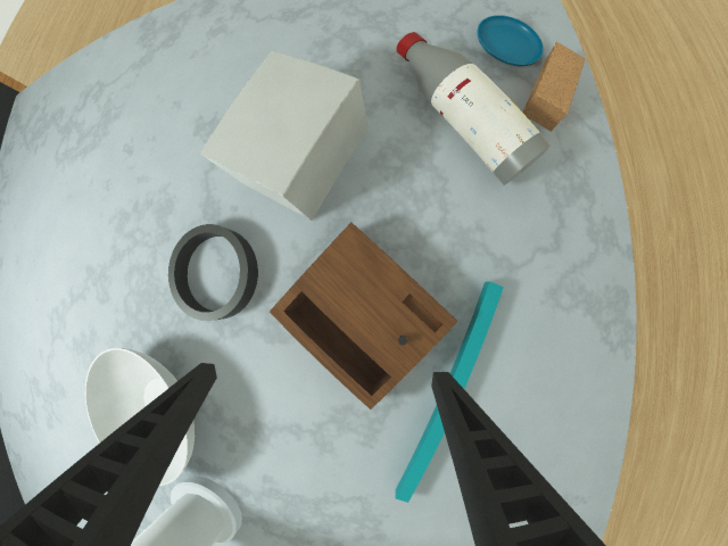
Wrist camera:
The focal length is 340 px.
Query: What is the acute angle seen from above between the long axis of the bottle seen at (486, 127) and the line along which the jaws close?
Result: About 52°.
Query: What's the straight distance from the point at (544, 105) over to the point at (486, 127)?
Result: About 0.082 metres.
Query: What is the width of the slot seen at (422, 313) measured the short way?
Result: About 0.009 metres.
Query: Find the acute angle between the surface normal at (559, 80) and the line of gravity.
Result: About 0°.
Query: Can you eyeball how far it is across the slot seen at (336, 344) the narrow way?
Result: About 0.023 metres.
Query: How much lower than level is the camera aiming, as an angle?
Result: About 84°.
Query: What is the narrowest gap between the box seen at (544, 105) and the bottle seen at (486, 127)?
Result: About 0.025 metres.
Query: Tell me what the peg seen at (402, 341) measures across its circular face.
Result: About 0.007 metres.
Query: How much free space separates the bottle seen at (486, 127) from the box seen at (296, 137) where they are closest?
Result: About 0.058 metres.
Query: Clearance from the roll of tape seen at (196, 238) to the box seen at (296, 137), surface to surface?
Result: About 0.046 metres.
